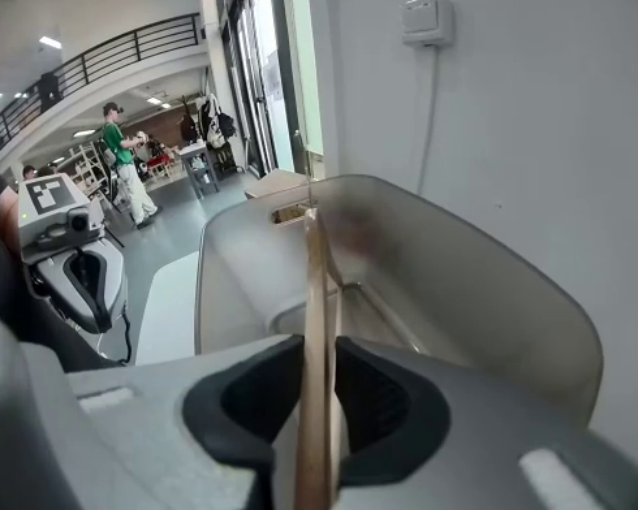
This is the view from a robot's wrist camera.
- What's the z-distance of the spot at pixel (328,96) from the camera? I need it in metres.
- Close to 0.471 m.
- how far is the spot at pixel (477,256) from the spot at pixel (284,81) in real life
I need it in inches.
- Around 65.1 in, point to point.
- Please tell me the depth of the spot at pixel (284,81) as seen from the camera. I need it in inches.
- That's 44.4 in.
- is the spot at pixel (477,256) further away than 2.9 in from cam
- yes
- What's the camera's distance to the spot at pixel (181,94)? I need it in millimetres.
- Depth: 3122 mm.
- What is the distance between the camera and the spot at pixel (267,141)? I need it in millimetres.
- Roughly 2068 mm.
